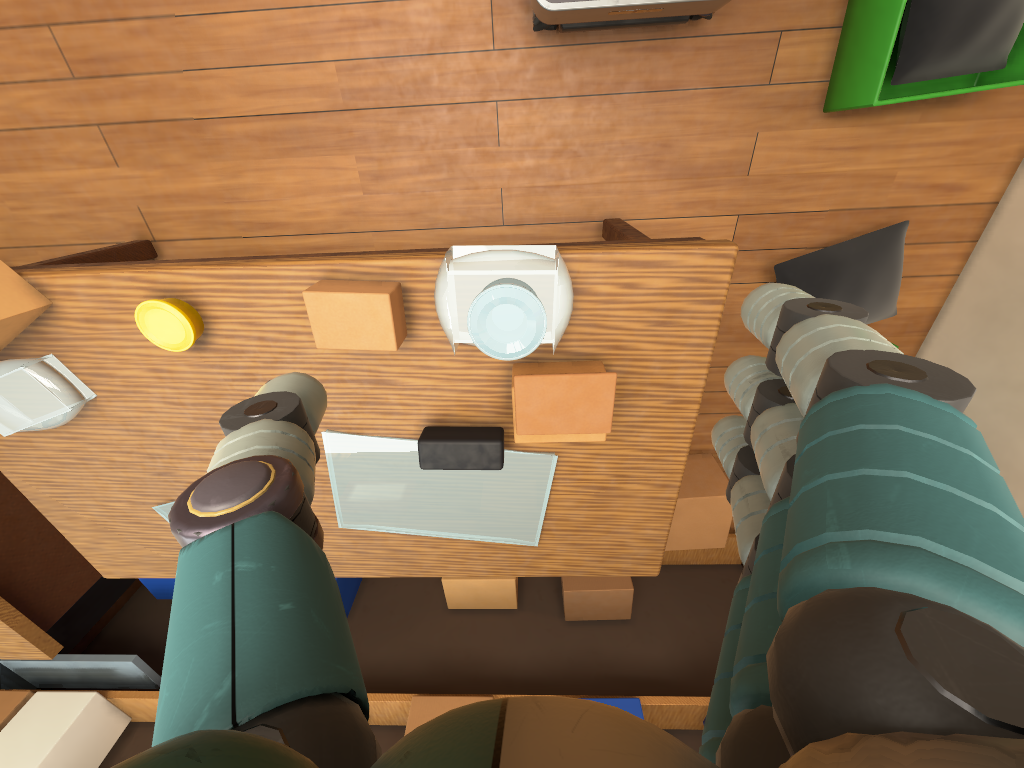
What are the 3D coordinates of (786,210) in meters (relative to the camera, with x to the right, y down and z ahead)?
(1.019, -0.644, 1.431)

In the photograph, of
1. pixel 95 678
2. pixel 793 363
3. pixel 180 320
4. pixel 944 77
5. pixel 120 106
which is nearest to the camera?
pixel 793 363

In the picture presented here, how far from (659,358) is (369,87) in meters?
1.283

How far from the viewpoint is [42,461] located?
1.166m

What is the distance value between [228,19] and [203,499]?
1.777 meters

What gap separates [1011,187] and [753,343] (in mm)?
931

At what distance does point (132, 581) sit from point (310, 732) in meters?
3.438

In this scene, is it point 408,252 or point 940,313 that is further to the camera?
point 940,313

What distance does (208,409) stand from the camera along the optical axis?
1.050m

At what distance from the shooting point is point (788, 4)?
1148 millimetres

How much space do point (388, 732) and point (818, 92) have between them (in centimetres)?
301.2

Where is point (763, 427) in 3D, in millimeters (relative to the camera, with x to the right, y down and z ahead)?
(99, 17, 152)

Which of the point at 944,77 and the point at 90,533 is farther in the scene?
the point at 90,533

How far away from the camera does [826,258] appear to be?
139.4 centimetres

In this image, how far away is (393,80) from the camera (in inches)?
49.77

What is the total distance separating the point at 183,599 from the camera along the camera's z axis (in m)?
0.092

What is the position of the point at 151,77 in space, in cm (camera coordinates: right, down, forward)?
(-119.3, -101.5, 127.7)

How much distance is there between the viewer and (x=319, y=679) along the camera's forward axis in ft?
0.253

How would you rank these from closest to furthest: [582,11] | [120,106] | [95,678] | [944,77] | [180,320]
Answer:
[180,320], [582,11], [944,77], [120,106], [95,678]

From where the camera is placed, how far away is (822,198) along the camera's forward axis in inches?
55.43

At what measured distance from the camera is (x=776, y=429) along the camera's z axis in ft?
0.475

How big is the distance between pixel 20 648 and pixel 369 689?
1.422m

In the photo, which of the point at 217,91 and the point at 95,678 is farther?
the point at 95,678
